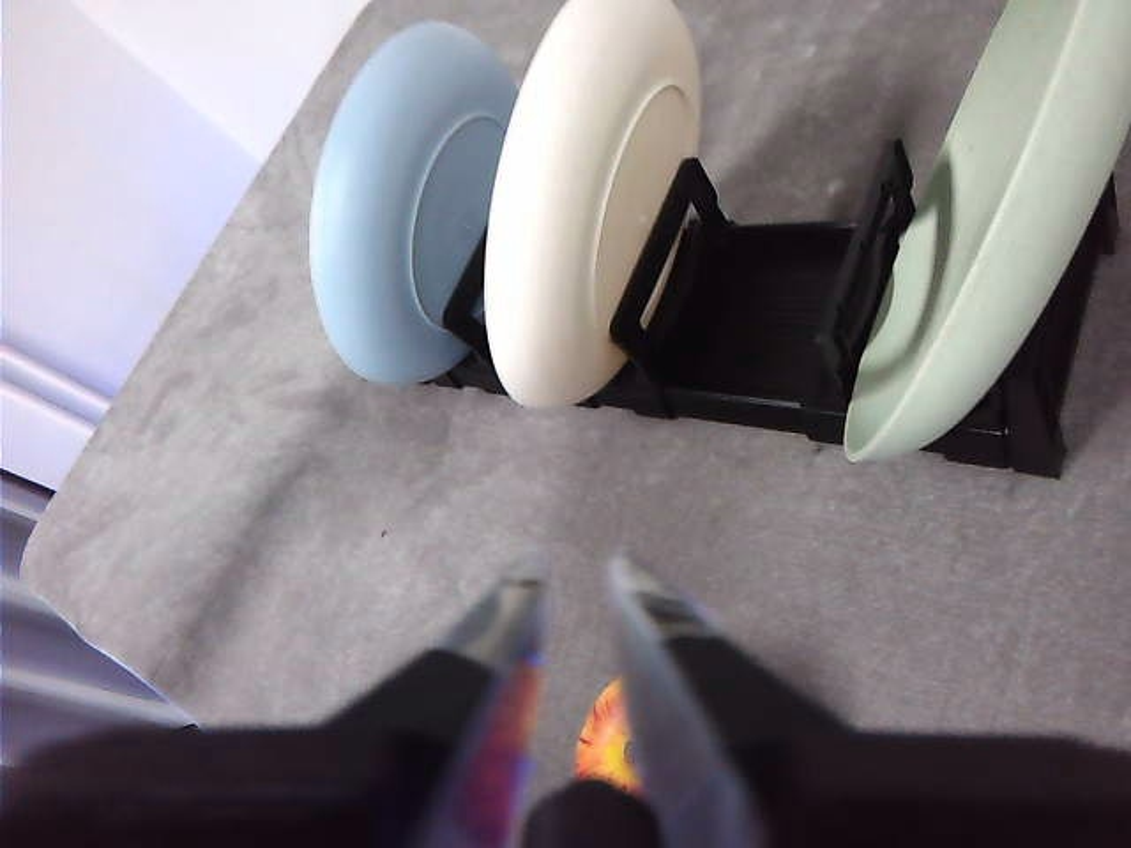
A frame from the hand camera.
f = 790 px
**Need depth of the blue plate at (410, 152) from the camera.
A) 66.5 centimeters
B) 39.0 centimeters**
B

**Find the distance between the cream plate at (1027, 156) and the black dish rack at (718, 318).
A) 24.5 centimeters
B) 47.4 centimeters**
A

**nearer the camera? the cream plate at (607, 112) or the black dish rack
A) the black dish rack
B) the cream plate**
B

